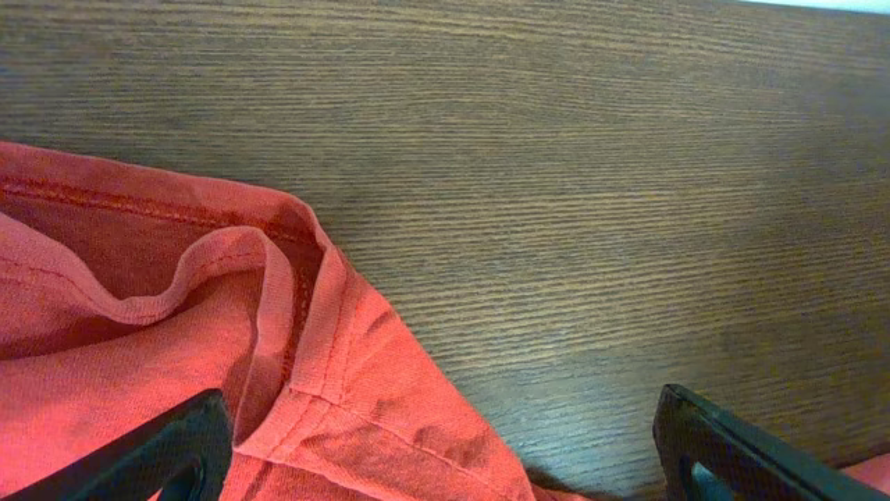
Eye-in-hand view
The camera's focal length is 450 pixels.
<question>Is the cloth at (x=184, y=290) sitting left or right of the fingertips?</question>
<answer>left</answer>
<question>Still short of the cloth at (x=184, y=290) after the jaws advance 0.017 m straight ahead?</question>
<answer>yes</answer>
